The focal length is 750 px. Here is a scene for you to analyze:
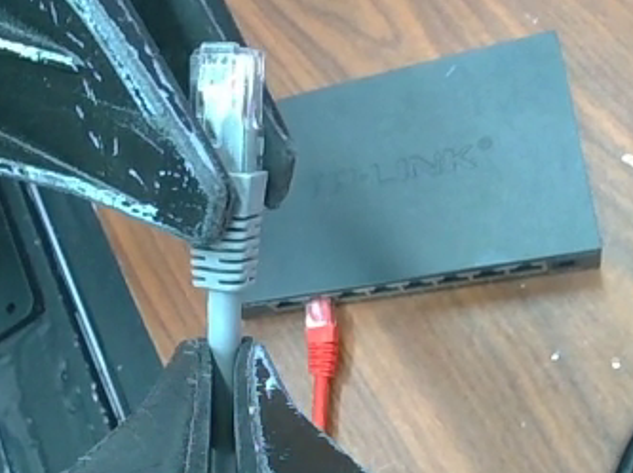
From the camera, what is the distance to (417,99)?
339mm

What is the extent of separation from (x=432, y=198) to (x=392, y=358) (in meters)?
0.071

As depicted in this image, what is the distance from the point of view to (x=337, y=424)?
328mm

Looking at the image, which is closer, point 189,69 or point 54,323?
point 189,69

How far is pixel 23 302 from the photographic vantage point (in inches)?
15.31

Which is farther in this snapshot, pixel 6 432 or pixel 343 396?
pixel 6 432

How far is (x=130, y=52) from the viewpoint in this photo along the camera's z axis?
0.118 meters

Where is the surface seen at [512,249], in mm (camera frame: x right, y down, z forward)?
(76, 6, 304)

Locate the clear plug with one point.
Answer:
(229,103)

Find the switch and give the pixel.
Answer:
[445, 177]

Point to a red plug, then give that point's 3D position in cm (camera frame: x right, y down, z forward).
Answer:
[322,337], at (0.2, 4.4, 32.7)

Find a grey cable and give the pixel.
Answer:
(221, 304)

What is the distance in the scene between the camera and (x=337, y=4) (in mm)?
401

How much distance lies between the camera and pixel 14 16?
12.5cm

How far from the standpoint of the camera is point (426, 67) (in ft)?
1.123

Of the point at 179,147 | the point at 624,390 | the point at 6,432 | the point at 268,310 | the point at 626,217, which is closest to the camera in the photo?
the point at 179,147

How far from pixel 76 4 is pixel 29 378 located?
0.308m

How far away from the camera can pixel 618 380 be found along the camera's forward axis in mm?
301

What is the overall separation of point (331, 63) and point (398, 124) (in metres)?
0.071

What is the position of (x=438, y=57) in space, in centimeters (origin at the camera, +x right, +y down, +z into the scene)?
(5.3, -7.9, 34.2)
